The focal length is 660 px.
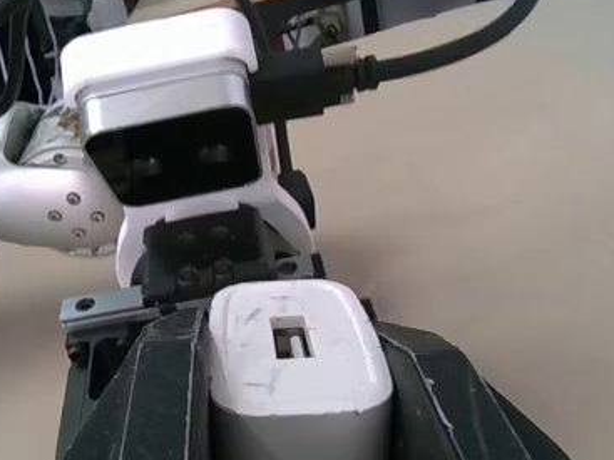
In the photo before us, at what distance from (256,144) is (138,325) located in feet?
0.208

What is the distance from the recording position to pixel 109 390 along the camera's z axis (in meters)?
0.069

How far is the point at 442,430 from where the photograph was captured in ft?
0.219

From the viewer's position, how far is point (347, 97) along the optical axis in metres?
0.194

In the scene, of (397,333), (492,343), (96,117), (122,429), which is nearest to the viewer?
(122,429)

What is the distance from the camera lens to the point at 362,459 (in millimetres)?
76

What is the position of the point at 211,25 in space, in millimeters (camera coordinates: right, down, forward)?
(-24, -51, 166)

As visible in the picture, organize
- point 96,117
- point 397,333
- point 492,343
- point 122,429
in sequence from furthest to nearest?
point 492,343, point 96,117, point 397,333, point 122,429

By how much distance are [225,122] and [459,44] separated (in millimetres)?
74

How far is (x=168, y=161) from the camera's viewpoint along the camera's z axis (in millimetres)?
174

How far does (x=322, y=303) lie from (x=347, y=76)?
0.110m

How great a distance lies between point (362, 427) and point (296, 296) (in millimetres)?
26

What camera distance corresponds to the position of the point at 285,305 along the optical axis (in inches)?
3.70

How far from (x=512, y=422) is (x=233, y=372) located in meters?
0.032

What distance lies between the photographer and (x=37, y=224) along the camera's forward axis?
0.872ft

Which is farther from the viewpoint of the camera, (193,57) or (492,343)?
(492,343)

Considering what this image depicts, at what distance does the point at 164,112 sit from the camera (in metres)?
0.159

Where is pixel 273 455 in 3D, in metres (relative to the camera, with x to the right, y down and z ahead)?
(-0.004, 0.026, 0.075)

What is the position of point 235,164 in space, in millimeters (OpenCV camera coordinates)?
(-20, -18, 185)

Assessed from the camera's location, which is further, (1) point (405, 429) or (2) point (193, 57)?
(2) point (193, 57)

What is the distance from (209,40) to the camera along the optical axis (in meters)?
0.163

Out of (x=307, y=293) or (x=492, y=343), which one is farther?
(x=492, y=343)
